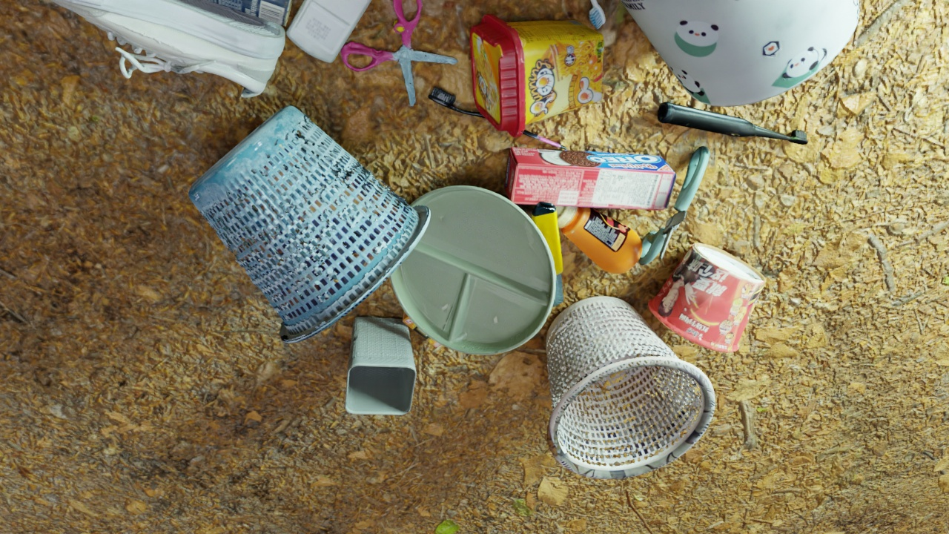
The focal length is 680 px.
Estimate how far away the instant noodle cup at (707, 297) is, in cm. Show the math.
Edges: (650, 300), (738, 348)
Real size across the line of sight ≈ 14.1 cm
Apparent size = sqrt((738 - 650)^2 + (348 - 300)^2) = 100 px
Depth = focal length * real size / apparent size = 680 * 14.1 / 100 = 95.9 cm
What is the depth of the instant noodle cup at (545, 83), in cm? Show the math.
Edges: (472, 75), (602, 75)
Real size across the line of sight ≈ 14.3 cm
Apparent size = 602 - 472 = 130 px
Depth = focal length * real size / apparent size = 680 * 14.3 / 130 = 74.8 cm
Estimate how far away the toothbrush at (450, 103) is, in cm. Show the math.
Edges: (432, 89), (562, 149)
Real size across the line of sight ≈ 17.4 cm
Apparent size = sqrt((562 - 432)^2 + (149 - 89)^2) = 143 px
Depth = focal length * real size / apparent size = 680 * 17.4 / 143 = 82.7 cm
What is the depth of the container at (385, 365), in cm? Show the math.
Edges: (380, 317), (380, 414)
Real size across the line of sight ≈ 13.5 cm
Apparent size = 414 - 317 = 97 px
Depth = focal length * real size / apparent size = 680 * 13.5 / 97 = 94.6 cm
